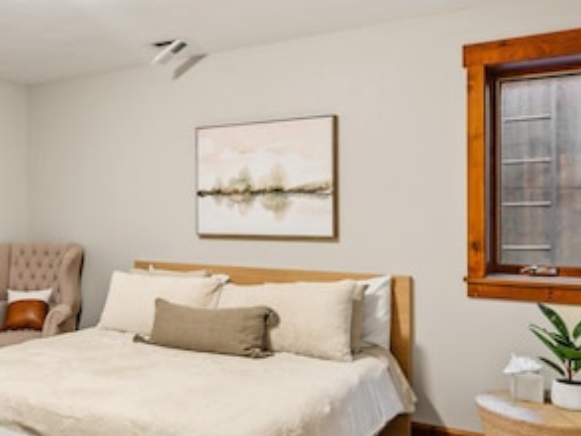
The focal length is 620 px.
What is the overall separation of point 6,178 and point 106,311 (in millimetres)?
1848

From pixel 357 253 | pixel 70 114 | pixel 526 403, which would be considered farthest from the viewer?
pixel 70 114

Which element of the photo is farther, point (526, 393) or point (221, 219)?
point (221, 219)

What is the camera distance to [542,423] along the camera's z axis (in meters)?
3.04

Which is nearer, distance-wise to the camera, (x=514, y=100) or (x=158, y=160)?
(x=514, y=100)

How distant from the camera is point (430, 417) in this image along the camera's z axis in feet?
12.5

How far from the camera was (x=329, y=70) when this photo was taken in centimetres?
405

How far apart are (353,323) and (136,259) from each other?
1.91m

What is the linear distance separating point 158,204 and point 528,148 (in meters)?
2.47

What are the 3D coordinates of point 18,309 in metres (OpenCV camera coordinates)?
(-2.01, 0.68, 4.29)

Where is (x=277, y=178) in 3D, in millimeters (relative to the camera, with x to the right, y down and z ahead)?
(-108, -266, 4167)

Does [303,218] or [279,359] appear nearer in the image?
[279,359]

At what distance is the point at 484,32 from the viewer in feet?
12.1

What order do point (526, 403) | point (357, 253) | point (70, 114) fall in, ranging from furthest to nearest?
point (70, 114)
point (357, 253)
point (526, 403)

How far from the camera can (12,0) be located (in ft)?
10.2

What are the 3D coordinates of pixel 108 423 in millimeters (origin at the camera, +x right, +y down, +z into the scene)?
(-691, 777, 2252)

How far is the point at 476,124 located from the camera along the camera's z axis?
3.67 metres

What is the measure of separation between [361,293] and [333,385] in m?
0.88

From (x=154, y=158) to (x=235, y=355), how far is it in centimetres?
190

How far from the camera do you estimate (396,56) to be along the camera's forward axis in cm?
387

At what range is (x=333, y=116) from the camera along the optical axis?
402 cm

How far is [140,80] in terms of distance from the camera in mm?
4662

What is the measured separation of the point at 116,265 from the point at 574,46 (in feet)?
10.9
